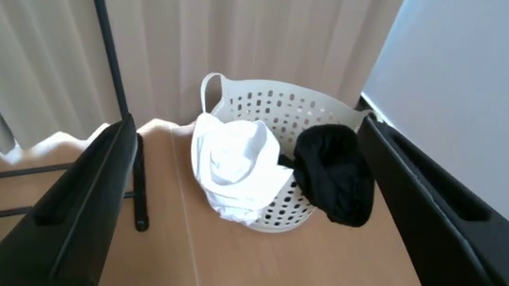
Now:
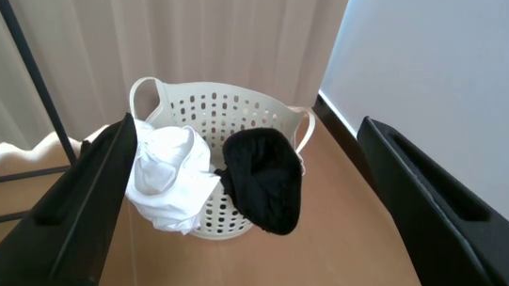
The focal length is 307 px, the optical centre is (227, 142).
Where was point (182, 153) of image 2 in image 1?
[255, 146]
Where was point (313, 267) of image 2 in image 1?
[365, 263]
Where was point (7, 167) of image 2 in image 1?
[63, 156]
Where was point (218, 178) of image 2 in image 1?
[291, 170]
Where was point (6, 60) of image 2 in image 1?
[74, 53]
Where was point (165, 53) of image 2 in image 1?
[221, 51]
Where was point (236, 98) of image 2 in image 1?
[292, 96]
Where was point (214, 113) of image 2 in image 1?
[267, 110]
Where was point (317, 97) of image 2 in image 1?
[359, 98]
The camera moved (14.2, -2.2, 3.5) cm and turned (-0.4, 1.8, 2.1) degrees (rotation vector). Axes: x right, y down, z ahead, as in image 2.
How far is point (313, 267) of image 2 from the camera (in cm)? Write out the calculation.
In image 1: (365, 263)
Lens distortion: small
Corrected for the turn = (365, 263) rotated by (0.4, -1.8, -2.1) degrees = (357, 254)
Disparity in x = 357 - 313 = 44 px
Pixels from centre = 357 - 227 = 130 px
Depth = (focal length * move right - pixels from centre * move ahead) / disparity = (307 * 14.2 - 130 * 3.5) / 44 = (4359.4 - 455) / 44 = 3904.4 / 44 = 88.7 cm
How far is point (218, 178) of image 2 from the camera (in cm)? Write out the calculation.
In image 1: (291, 170)
Lens distortion: small
Corrected for the turn = (291, 170) rotated by (0.4, -1.8, -2.1) degrees = (282, 166)
Disparity in x = 282 - 218 = 64 px
Pixels from centre = 282 - 227 = 55 px
Depth = (focal length * move right - pixels from centre * move ahead) / disparity = (307 * 14.2 - 55 * 3.5) / 64 = (4359.4 - 192.5) / 64 = 4166.9 / 64 = 65.1 cm
